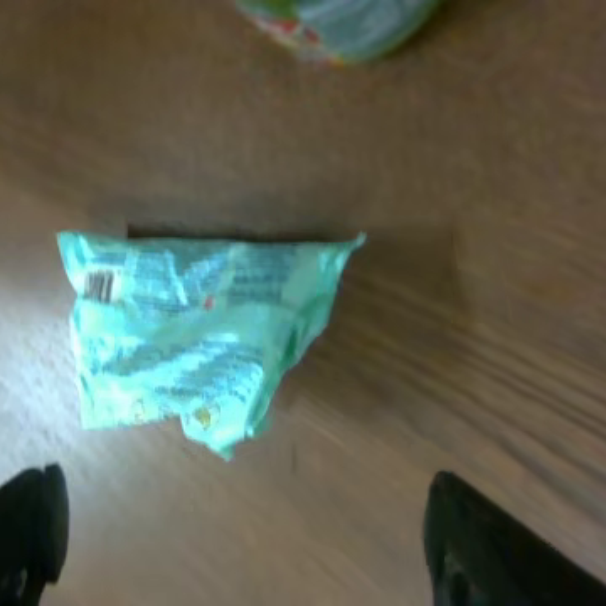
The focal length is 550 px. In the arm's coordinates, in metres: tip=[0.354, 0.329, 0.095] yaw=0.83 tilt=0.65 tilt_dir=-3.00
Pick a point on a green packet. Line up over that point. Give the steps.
Green packet: pixel (199, 317)
Going straight down, the gripper lands at: (384, 400)
Error right in the picture ≈ -0.048 m
Error up in the picture ≈ 0.028 m
Picture right, in the arm's axes = (cos(yaw), sin(yaw)) = (cos(0.83), sin(0.83)) = (0.675, 0.738)
Picture up, in the arm's axes = (-sin(yaw), cos(yaw)) = (-0.738, 0.675)
Move = error right * picture right + error up * picture up = -0.048 * (0.675, 0.738) + 0.028 * (-0.738, 0.675) = (-0.053, -0.017) m
New position = tip + move = (0.354, 0.329) + (-0.053, -0.017) = (0.301, 0.312) m
Distance to move = sqrt((-0.053)^2 + (-0.017)^2) = 0.056 m
Lined up before the move (within 0.02 m)? 0.056 >= 0.02, so no
